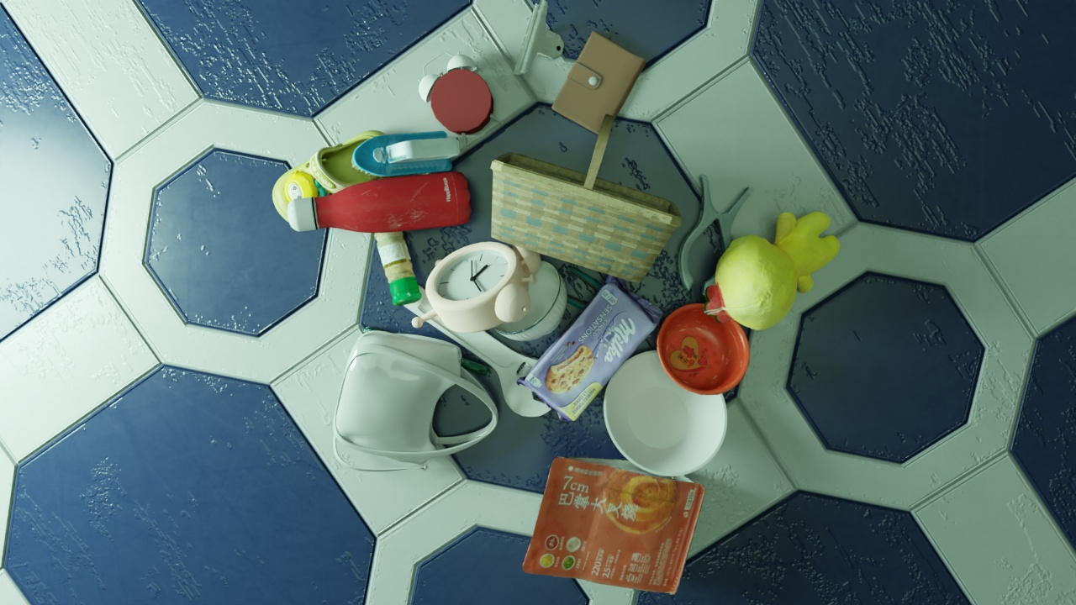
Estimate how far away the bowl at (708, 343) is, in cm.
106.3
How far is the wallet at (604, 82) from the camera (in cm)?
106.9
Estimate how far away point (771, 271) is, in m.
0.99
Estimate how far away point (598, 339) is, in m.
1.03
